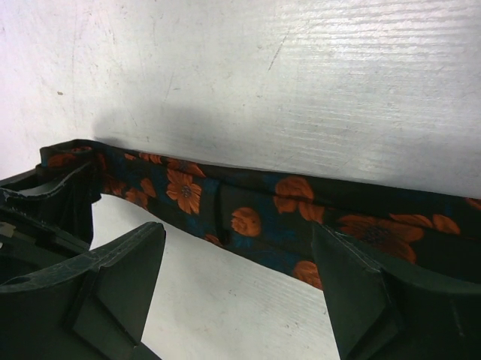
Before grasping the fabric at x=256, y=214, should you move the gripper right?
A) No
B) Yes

B) Yes

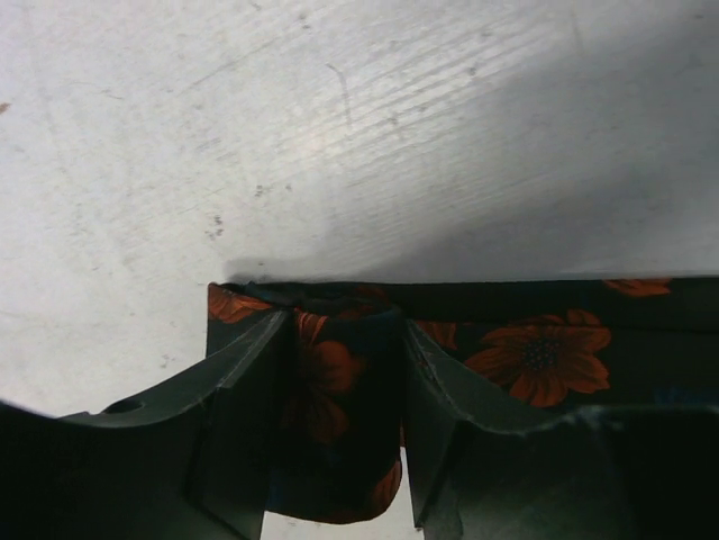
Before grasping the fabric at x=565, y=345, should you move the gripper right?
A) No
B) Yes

B) Yes

